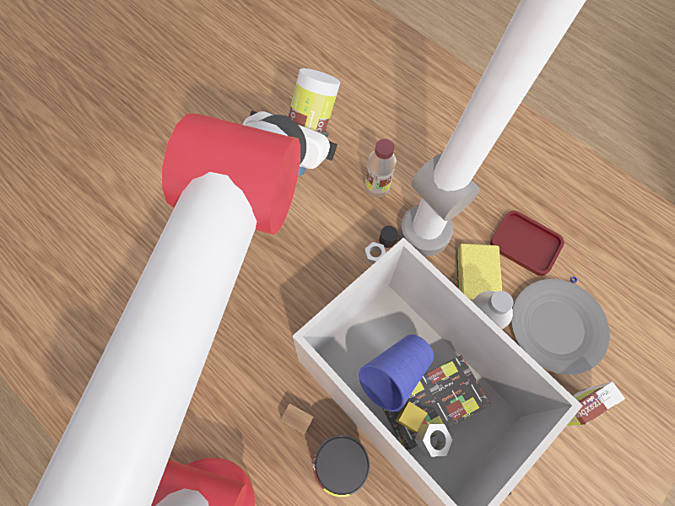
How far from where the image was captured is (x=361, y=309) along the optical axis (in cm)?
80.3

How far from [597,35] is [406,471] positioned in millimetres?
2363

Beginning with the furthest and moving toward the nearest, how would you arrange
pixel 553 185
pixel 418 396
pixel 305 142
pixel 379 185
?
pixel 553 185, pixel 379 185, pixel 418 396, pixel 305 142

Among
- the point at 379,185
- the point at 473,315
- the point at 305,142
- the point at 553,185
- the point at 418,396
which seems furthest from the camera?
the point at 553,185

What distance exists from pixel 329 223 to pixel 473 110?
0.365 meters

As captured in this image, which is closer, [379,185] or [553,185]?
[379,185]

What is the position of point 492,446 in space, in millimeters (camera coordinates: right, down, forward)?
(228, 286, 734)

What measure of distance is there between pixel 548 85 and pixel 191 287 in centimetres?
219.8

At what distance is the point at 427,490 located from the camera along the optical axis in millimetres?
595

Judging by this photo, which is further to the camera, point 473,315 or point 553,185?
point 553,185

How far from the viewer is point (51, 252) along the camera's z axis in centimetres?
83.7

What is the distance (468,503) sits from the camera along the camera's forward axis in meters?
0.617

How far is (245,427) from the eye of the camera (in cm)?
73.9

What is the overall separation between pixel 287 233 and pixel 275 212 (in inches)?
16.00

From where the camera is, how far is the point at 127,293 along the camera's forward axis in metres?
0.813

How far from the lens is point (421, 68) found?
101.0cm

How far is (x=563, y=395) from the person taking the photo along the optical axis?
0.602m

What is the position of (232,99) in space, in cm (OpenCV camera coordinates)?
(-20.4, -30.0, 96.8)

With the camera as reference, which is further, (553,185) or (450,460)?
(553,185)

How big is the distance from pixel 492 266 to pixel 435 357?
0.579 feet

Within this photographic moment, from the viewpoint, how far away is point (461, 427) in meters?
0.743

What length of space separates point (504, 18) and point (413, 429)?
87.80 inches

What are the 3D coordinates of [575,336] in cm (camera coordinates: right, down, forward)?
(38.2, 13.5, 80.0)
